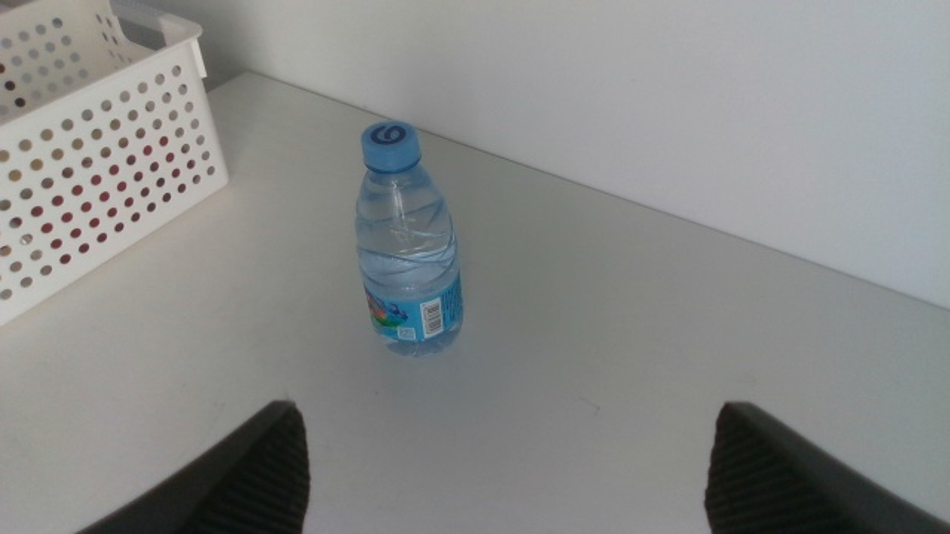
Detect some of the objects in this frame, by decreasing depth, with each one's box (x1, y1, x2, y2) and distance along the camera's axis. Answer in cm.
1. white plastic basket: [0, 0, 227, 325], 50.1 cm
2. blue plastic water bottle: [355, 122, 463, 356], 40.0 cm

